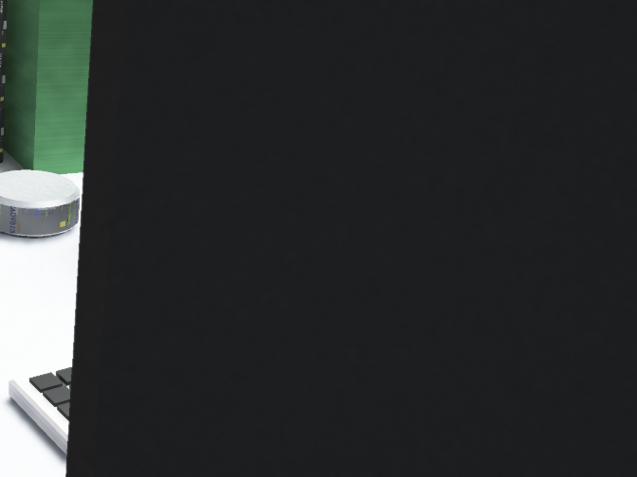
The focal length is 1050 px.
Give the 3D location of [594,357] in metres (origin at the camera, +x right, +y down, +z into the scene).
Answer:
(0.146, 0.063, 0.553)

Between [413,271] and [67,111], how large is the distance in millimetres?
706

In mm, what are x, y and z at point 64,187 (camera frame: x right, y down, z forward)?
(-230, -46, 961)

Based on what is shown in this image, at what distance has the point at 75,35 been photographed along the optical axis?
1033mm

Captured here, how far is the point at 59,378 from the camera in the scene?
710mm

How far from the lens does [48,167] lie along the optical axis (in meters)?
1.07

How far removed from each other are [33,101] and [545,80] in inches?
28.17

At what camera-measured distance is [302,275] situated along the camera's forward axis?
1.290 ft

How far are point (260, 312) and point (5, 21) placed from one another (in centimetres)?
74.4

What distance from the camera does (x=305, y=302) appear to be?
0.40m

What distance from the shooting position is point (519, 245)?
471mm

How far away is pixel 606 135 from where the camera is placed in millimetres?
479

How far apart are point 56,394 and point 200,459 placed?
314 millimetres

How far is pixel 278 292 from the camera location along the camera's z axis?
0.39 meters

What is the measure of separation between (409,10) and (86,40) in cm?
72.6

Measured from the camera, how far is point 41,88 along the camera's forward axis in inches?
40.73

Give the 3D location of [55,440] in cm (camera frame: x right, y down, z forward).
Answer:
(-16.4, 12.6, 66.3)
